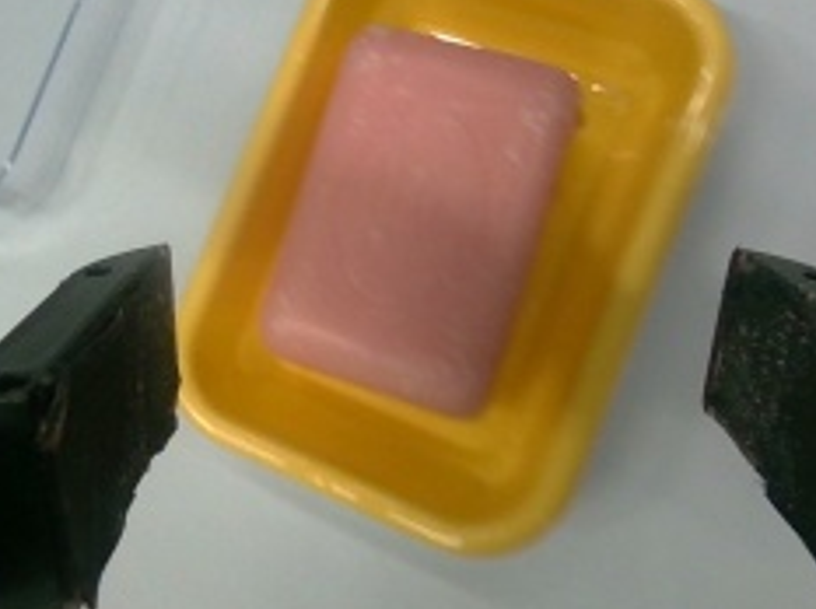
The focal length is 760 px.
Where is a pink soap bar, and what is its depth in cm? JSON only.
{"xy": [453, 117], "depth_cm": 16.0}
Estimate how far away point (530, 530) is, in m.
0.154
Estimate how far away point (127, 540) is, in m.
0.207
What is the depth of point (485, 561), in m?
0.189
